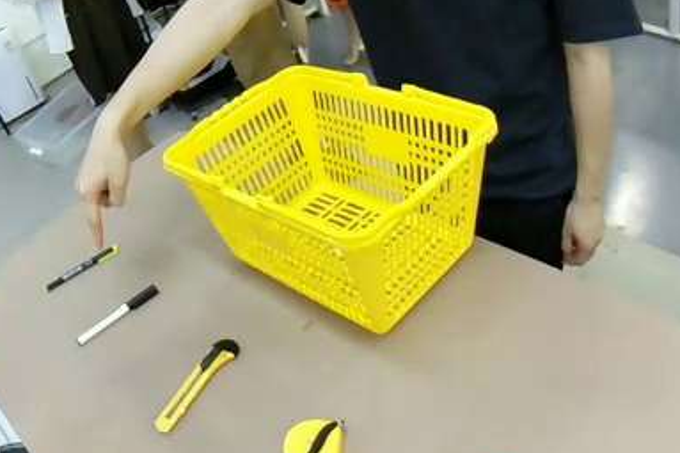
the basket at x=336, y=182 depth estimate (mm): 956
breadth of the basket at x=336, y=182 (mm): 371
